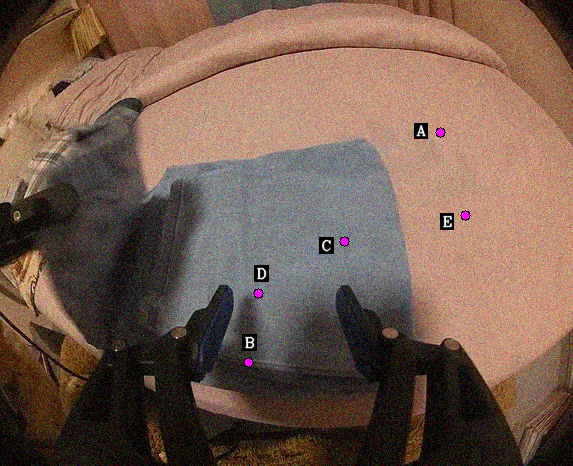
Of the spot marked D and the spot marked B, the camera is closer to the spot marked B.
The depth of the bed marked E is 14.2cm.
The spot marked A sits 19.1cm from the camera.
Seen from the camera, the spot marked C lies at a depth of 14.9cm.
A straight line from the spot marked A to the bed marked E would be 11.8cm long.
